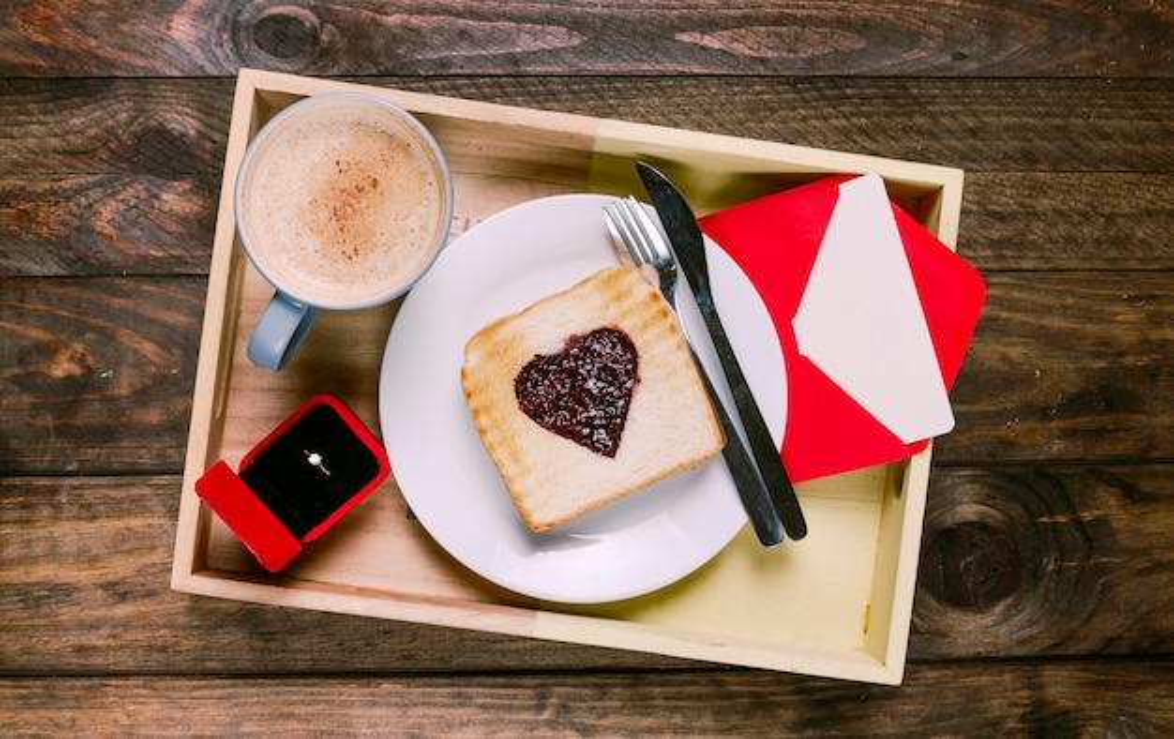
Estimate the distance that separates the silver fork at pixel 664,265 and the blue ceramic mug at pixel 338,212. [cm] A rough figure will do. Leave out the unit. 16
Give me the range from the camera to the silver fork at pixel 664,265. [cm] A rough figure will do. Leave out the unit. 82
Need depth of the butter knife at pixel 730,364 from the camera. [cm] A rough figure will do. Leave out the unit. 83
Range to the white ceramic plate at pixel 458,451? [cm] A rough figure will do. Leave out the unit. 83
